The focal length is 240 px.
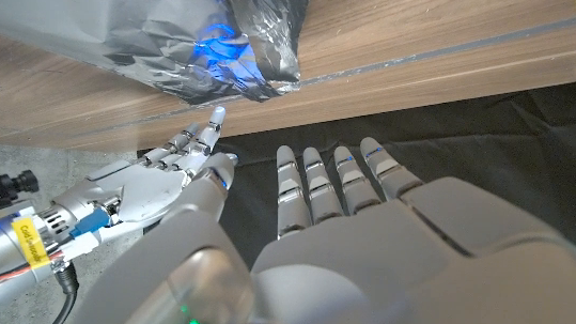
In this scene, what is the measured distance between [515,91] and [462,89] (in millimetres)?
161

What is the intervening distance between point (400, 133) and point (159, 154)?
1.635 ft

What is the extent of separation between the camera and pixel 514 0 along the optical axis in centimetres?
20.7

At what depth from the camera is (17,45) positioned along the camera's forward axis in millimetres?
246

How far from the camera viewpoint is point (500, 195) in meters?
0.466

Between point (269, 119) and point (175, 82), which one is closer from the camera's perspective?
point (175, 82)

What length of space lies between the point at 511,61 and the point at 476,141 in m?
0.211

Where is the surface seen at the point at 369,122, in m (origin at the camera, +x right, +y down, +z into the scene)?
(0.203, -0.091, 0.582)

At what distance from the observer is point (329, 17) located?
0.222m

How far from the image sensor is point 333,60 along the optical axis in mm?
304

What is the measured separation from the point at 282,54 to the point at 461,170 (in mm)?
467

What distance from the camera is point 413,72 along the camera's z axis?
348 mm

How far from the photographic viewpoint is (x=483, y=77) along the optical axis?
0.382 meters

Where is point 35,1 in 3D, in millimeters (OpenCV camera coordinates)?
(-192, -113, 188)

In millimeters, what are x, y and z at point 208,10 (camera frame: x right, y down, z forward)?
(-65, -116, 199)

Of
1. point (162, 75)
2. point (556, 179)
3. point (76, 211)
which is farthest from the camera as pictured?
point (556, 179)

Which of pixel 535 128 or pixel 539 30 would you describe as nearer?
pixel 539 30

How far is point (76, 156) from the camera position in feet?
2.690

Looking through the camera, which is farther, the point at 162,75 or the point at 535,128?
the point at 535,128

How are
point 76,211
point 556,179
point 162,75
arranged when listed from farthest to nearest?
1. point 556,179
2. point 162,75
3. point 76,211

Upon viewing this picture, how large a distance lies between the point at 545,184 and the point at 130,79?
2.434 ft

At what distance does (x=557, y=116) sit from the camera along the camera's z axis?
0.454 m

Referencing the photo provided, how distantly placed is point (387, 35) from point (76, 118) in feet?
1.912
